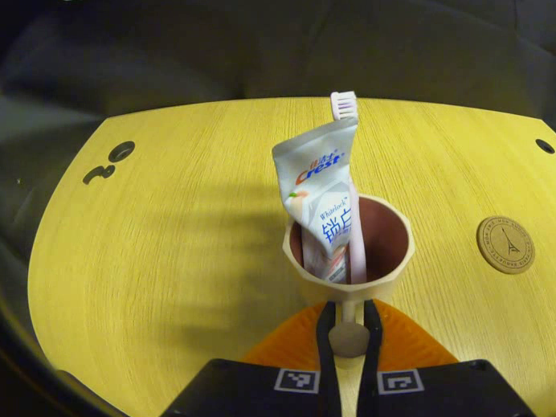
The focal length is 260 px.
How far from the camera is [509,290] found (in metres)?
0.188

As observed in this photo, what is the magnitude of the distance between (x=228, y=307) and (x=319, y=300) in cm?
12.0

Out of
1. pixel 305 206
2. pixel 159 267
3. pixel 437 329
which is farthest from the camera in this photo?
pixel 159 267

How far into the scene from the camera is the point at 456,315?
190 millimetres

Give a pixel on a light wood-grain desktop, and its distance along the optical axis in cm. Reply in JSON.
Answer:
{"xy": [177, 281], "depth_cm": 24.9}

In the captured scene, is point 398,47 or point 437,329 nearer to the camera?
point 437,329

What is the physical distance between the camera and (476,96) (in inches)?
14.16

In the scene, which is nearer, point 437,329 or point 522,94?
point 437,329

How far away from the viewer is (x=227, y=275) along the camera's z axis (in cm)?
25.2

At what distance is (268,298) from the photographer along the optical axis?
233mm

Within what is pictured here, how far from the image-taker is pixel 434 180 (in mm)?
306

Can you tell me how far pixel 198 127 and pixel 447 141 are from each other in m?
0.432

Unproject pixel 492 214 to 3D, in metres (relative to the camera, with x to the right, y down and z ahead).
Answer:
(0.281, 0.016, 0.255)

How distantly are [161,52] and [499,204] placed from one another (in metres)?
0.583

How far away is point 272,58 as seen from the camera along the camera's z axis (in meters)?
0.340

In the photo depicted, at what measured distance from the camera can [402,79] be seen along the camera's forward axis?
14.13 inches

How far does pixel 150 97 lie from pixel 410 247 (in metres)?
0.493

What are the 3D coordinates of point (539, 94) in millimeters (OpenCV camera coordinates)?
(568, -299, 295)
